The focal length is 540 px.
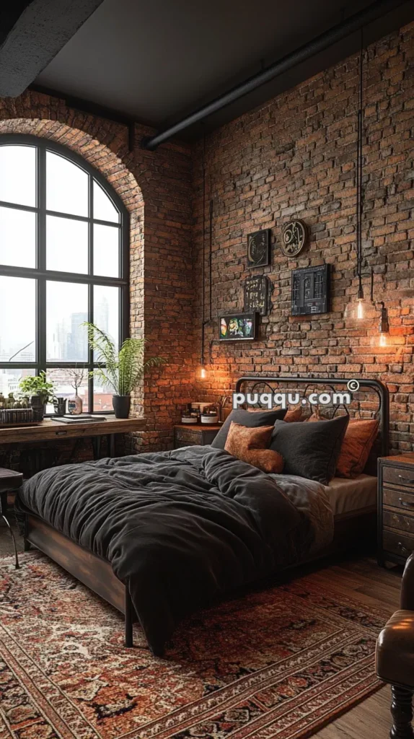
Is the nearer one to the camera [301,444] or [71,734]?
[71,734]

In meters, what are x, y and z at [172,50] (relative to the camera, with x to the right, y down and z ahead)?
(-0.29, -2.74, 4.66)

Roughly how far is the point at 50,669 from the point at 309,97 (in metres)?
4.96

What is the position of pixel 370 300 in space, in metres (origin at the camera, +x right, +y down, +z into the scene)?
(1.36, -0.57, 4.51)

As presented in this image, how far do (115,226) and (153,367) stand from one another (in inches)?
68.0

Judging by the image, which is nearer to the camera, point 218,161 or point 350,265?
point 350,265

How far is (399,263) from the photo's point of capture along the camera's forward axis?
14.1 ft

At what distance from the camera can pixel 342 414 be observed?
475 cm

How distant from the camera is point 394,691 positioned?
1814 mm

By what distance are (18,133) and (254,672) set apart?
17.8 feet

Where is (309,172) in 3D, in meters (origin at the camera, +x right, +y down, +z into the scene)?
(0.95, -1.84, 5.06)

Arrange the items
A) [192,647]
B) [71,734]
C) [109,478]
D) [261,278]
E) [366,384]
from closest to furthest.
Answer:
[71,734]
[192,647]
[109,478]
[366,384]
[261,278]

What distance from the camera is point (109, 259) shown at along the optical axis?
20.9ft

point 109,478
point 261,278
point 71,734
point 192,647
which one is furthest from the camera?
point 261,278

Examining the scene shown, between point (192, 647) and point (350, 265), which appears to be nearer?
point (192, 647)

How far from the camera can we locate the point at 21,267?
18.6ft

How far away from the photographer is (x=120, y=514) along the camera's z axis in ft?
9.78

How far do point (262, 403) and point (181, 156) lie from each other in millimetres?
3180

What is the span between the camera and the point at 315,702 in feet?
7.40

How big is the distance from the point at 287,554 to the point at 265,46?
13.4ft

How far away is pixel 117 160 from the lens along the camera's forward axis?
5.98m

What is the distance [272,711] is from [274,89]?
514 cm

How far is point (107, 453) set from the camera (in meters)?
6.18
